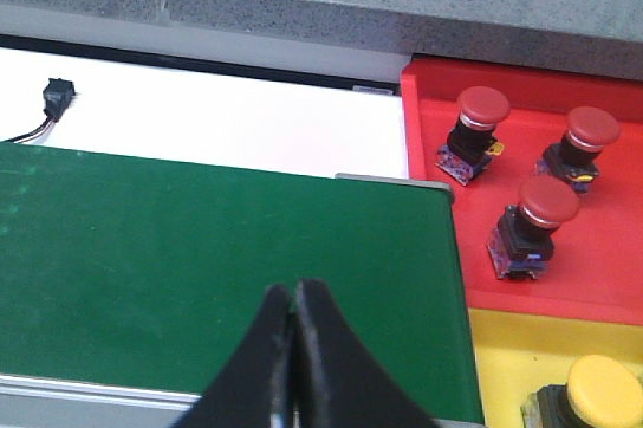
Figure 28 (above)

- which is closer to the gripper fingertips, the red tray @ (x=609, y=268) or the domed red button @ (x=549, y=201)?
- the domed red button
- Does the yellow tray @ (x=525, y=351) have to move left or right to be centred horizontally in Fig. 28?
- left
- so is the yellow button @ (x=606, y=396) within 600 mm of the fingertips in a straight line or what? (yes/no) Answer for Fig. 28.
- yes
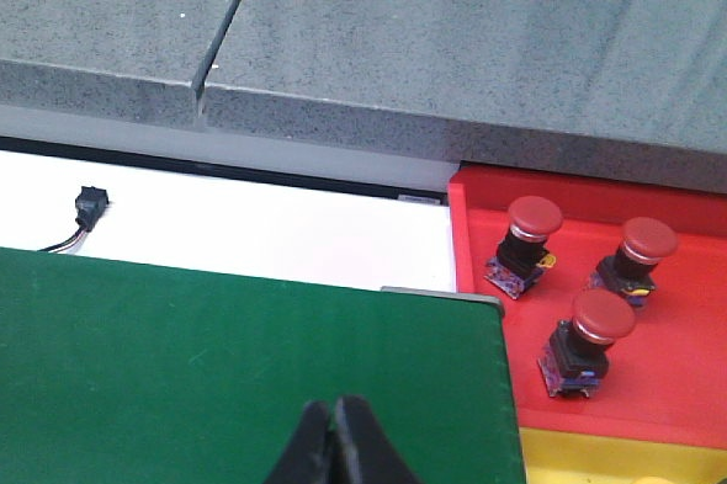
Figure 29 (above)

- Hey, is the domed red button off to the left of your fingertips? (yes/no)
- no
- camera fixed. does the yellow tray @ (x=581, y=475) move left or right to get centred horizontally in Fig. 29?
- left
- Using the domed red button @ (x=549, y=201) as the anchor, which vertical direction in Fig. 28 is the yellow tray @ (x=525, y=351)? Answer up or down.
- down
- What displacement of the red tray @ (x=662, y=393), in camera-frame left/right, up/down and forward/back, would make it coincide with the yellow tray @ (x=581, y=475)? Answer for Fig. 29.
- left by 76 mm, down by 42 mm, back by 46 mm
